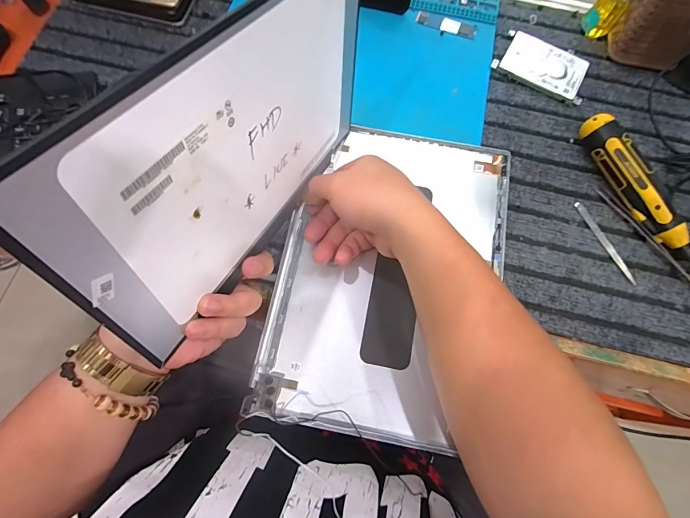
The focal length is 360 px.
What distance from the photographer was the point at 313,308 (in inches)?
14.32

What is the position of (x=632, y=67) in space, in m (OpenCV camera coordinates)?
(0.358, -0.238, 0.454)

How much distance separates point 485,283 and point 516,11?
1.388 feet

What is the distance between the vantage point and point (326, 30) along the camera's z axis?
277 millimetres

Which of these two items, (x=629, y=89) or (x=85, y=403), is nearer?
(x=85, y=403)

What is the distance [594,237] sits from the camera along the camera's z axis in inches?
15.34

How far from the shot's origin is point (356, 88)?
1.441ft

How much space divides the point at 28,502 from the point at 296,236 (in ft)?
0.95

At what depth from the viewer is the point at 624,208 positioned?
1.295 feet

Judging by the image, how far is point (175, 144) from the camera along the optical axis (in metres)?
0.19

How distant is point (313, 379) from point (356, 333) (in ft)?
0.20

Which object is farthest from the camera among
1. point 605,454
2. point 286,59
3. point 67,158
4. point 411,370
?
point 411,370

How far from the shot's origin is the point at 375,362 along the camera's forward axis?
1.145ft

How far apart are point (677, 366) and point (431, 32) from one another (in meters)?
0.46

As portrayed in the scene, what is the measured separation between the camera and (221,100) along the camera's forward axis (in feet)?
0.68

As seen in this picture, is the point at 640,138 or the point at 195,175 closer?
the point at 195,175

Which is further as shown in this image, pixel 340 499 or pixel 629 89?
pixel 629 89

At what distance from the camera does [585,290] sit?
1.225 feet

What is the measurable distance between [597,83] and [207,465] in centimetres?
59.9

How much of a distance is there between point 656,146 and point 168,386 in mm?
682

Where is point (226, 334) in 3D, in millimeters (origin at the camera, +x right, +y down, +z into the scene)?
(-96, 62, 296)

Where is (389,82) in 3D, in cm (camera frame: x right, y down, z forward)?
(5.5, -21.7, 44.6)

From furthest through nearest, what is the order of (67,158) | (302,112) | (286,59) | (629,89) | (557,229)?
(629,89)
(557,229)
(302,112)
(286,59)
(67,158)
